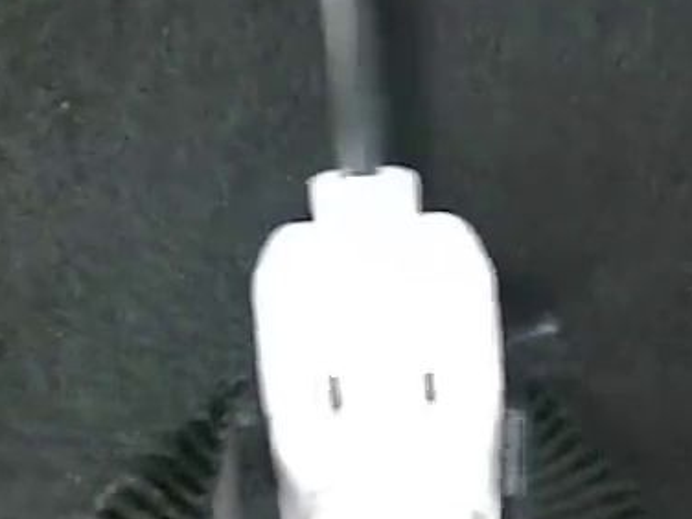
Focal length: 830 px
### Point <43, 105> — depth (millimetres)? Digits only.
117

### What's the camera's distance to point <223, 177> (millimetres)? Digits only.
123

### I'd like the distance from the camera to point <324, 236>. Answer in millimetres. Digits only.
112

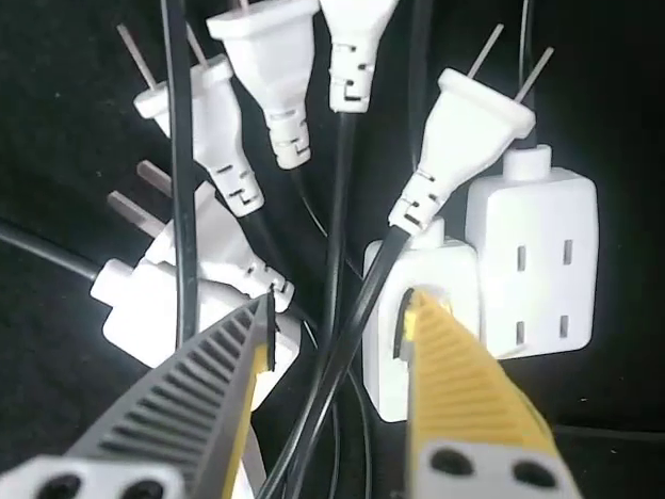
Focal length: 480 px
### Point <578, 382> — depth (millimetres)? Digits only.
160

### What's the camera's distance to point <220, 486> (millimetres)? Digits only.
82

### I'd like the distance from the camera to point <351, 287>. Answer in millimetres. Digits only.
146

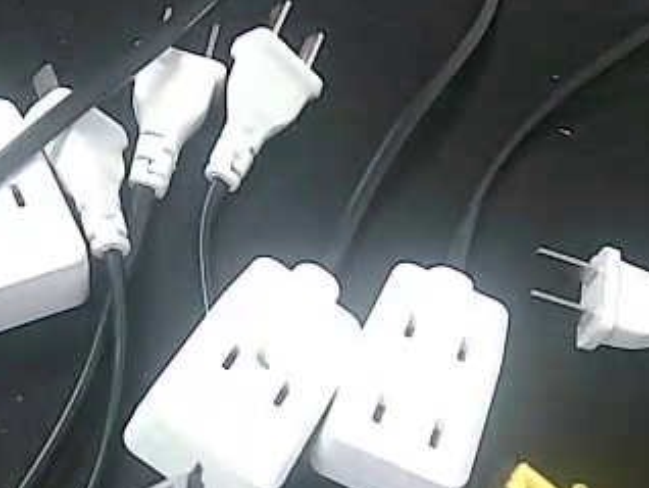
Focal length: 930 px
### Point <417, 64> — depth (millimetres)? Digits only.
271

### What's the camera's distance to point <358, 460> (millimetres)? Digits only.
179

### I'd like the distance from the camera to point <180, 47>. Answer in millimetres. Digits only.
253

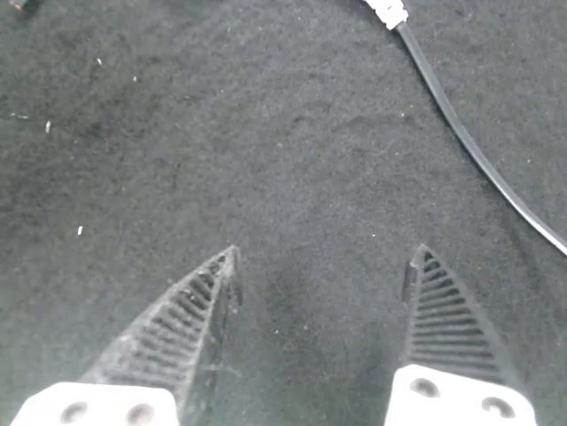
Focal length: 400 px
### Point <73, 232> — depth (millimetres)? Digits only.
142

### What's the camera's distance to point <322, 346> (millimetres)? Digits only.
148

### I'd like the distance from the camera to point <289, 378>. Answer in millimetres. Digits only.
145

